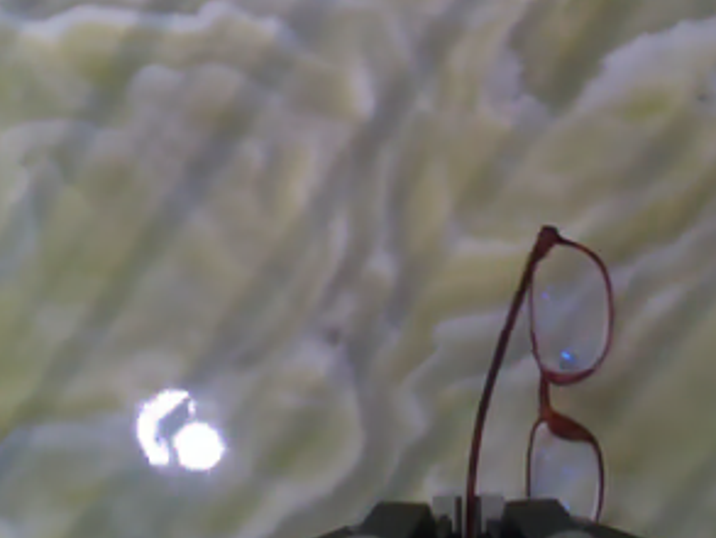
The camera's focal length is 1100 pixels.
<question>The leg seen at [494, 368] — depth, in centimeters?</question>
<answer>37.3 cm.</answer>
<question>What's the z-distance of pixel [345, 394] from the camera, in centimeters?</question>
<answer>38.8 cm.</answer>
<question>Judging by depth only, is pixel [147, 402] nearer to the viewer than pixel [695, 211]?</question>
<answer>No.</answer>
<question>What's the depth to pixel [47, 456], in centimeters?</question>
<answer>41.9 cm.</answer>
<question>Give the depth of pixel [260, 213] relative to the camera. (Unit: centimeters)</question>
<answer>37.8 cm.</answer>
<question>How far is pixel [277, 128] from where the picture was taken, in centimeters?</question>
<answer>36.9 cm.</answer>
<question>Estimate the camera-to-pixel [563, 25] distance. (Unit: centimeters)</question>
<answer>34.0 cm.</answer>
